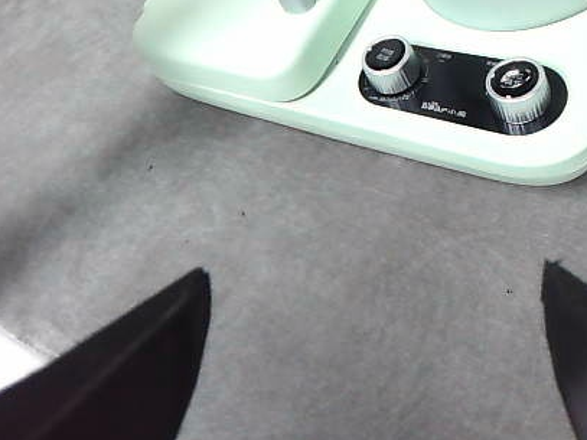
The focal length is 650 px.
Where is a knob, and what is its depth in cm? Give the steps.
Position in the image: (515, 82)
Endpoints: (518, 58), (518, 123)
Size in the image = 123 - 58 = 65 px
True size ~ 3.6 cm
Depth = focal length * true size / size in the image = 650 * 3.6 / 65 = 36.0 cm
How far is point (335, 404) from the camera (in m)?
0.366
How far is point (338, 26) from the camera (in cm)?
43.6
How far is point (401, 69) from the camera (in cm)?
39.2
